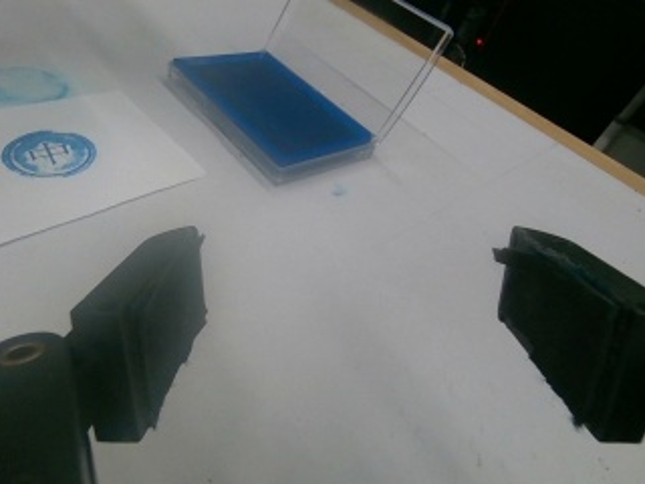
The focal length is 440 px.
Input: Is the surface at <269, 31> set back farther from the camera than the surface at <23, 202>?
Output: yes
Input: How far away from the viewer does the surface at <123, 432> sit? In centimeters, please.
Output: about 6.6 cm
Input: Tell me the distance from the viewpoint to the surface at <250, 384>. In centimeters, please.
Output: about 17.3 cm
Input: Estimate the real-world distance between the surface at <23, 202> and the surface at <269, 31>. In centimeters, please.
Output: about 31.6 cm
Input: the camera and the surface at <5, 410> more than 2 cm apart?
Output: yes
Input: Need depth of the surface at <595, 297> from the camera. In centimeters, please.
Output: about 7.3 cm
